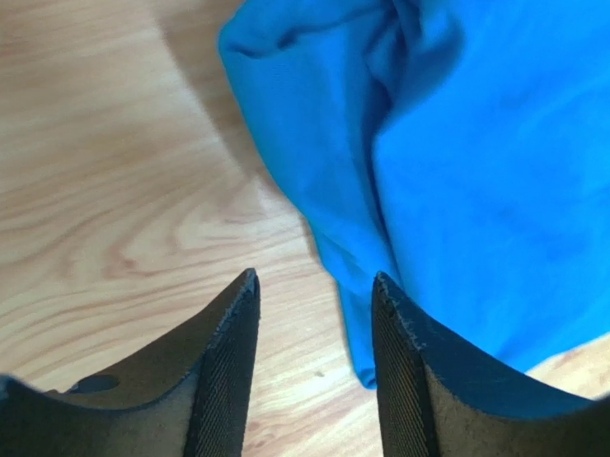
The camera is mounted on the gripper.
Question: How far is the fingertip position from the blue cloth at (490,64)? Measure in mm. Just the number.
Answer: 87

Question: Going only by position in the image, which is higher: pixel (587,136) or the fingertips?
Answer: pixel (587,136)

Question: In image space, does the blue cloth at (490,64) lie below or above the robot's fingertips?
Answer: above

